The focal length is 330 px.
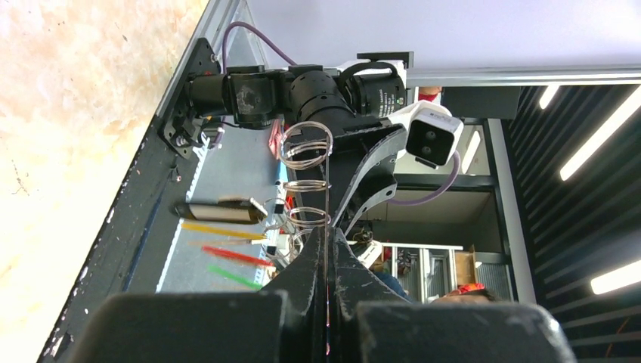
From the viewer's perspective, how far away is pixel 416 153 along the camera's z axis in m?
0.318

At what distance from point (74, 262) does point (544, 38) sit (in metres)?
0.926

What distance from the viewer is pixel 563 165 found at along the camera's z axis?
3.147 meters

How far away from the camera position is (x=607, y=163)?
2684 millimetres

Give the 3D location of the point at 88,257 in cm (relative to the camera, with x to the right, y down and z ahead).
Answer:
(-24.5, 7.8, 33.3)

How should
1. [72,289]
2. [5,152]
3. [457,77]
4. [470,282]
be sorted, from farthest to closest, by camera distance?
1. [470,282]
2. [457,77]
3. [5,152]
4. [72,289]

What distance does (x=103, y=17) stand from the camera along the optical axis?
342 mm

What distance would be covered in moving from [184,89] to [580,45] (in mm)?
835

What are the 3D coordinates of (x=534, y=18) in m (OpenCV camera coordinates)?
(0.441, -0.345, 0.684)

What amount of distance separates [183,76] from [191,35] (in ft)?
0.256

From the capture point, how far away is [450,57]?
0.775 m

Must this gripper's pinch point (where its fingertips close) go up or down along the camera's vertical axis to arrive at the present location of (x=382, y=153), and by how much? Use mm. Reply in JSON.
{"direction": "up", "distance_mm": 42}

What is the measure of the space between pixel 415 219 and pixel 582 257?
1.710 metres

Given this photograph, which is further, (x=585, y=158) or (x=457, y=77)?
(x=585, y=158)

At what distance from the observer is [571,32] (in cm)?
70.2

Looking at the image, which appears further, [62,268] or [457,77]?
[457,77]

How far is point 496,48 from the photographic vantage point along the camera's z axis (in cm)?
74.8

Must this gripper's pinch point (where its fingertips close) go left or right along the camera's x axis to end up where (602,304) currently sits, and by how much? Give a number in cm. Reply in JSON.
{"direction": "right", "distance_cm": 2.8}

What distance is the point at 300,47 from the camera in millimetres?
785

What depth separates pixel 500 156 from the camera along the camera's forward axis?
155.41 inches

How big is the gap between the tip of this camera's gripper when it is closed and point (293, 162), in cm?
11.3

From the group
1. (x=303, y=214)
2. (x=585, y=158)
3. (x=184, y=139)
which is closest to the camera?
(x=303, y=214)

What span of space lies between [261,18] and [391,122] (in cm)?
58.7

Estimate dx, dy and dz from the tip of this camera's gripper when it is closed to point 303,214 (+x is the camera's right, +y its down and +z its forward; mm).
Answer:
(-16, 4, 84)

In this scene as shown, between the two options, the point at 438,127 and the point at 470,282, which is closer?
the point at 438,127

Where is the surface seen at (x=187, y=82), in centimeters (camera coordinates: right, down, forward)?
(-20.2, -14.6, 47.6)
